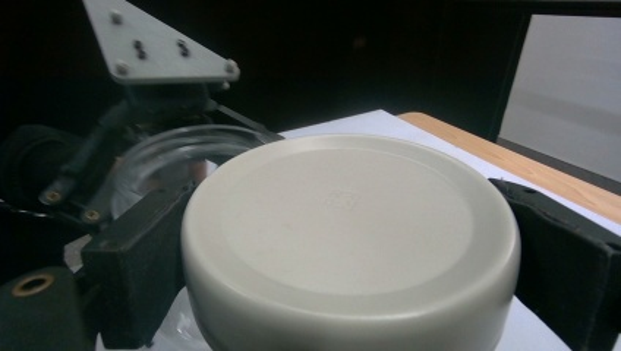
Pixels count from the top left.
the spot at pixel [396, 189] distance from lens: 8 cm
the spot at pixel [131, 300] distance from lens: 6 cm
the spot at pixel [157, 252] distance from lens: 7 cm
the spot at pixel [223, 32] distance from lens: 95 cm
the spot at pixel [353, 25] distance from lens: 118 cm
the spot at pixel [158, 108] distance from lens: 17 cm
